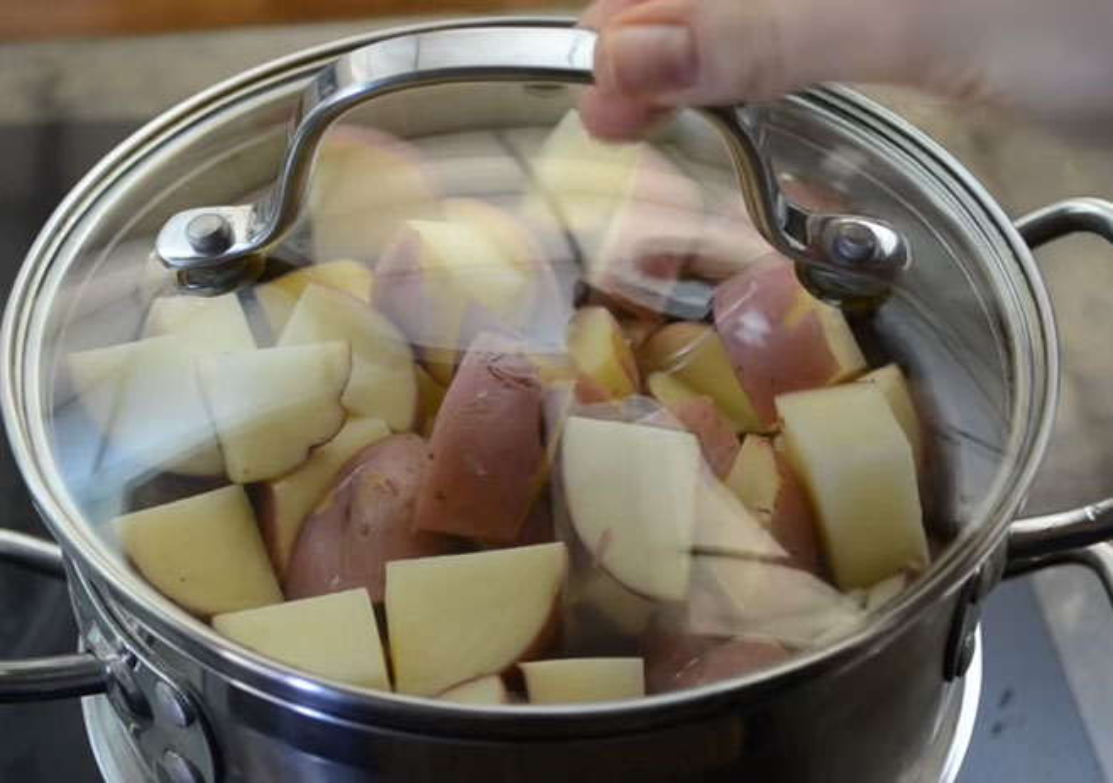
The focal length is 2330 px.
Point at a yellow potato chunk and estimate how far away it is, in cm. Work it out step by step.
Location: (856, 481)
Endpoints: (824, 389), (890, 575)
Span in pixels = √((890 − 824)² + (575 − 389)²) = 197 px
Real span ≈ 3.9 cm
Distance from the camera = focal length × real span ÷ span in pixels = 2330 × 3.9 ÷ 197 = 46.1 cm
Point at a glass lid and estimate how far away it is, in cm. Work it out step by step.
Location: (530, 393)
Endpoints: (36, 379), (1030, 399)
Span in pixels = √((1030 − 36)² + (399 − 379)²) = 994 px
Real span ≈ 20.3 cm
Distance from the camera = focal length × real span ÷ span in pixels = 2330 × 20.3 ÷ 994 = 47.6 cm
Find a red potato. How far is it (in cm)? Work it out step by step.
Location: (484, 448)
Endpoints: (464, 536), (496, 339)
Span in pixels = √((496 − 464)² + (536 − 339)²) = 200 px
Real span ≈ 3.9 cm
Distance from the camera = focal length × real span ÷ span in pixels = 2330 × 3.9 ÷ 200 = 45.4 cm
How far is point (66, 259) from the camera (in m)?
0.506
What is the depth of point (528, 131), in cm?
53.4
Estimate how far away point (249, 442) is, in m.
0.471
